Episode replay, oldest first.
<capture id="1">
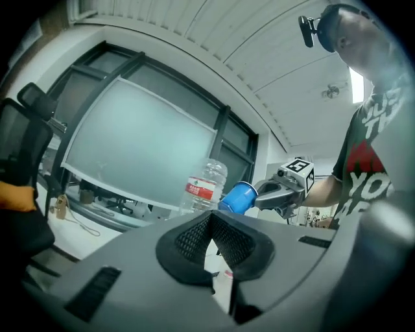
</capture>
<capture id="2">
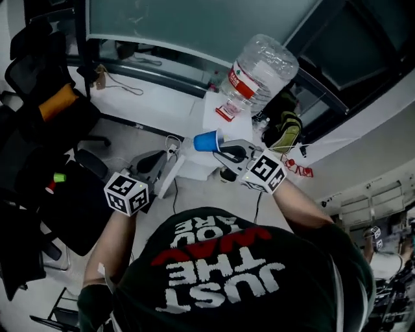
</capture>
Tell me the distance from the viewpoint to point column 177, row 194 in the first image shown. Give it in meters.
1.15 meters
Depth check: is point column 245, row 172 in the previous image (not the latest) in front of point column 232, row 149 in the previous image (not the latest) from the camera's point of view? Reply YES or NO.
NO
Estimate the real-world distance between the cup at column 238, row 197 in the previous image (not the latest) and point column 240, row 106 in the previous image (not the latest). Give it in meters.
1.80 meters
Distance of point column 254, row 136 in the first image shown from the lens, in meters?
2.08 meters
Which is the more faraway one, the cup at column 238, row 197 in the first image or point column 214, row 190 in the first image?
point column 214, row 190 in the first image
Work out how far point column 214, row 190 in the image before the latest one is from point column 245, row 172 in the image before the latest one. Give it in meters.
1.45 meters
